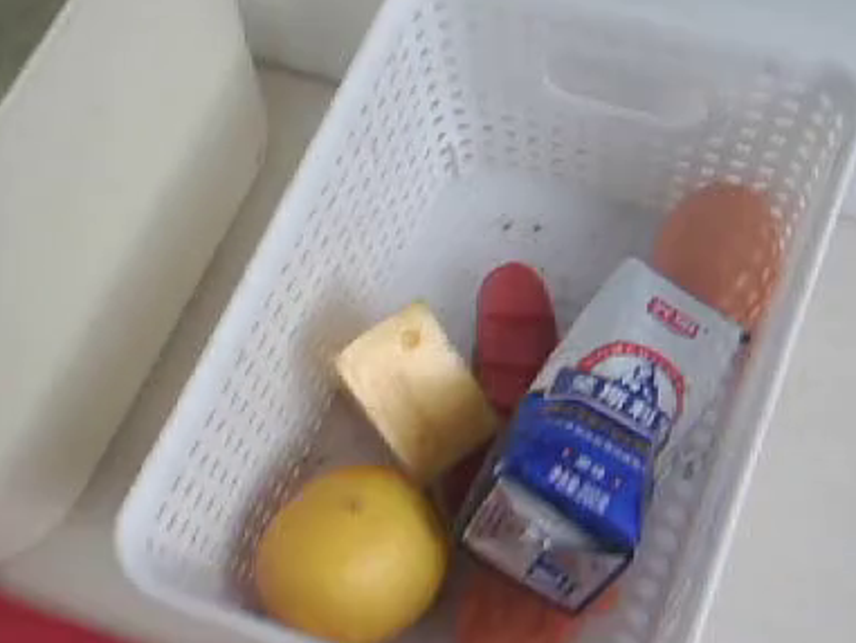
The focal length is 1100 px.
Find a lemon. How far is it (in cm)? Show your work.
Pixel: (351, 558)
Opposite edges: (291, 499), (413, 622)
Span in the image = √((413 − 291)² + (622 − 499)²) = 173 px
Physical span ≈ 5.0 cm
Depth = focal length × physical span ÷ span in the image = 1100 × 5.0 ÷ 173 = 31.8 cm
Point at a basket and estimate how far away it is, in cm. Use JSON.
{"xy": [511, 124], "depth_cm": 38.3}
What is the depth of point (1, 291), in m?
0.282
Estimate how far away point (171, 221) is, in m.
0.356
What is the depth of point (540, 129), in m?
0.378
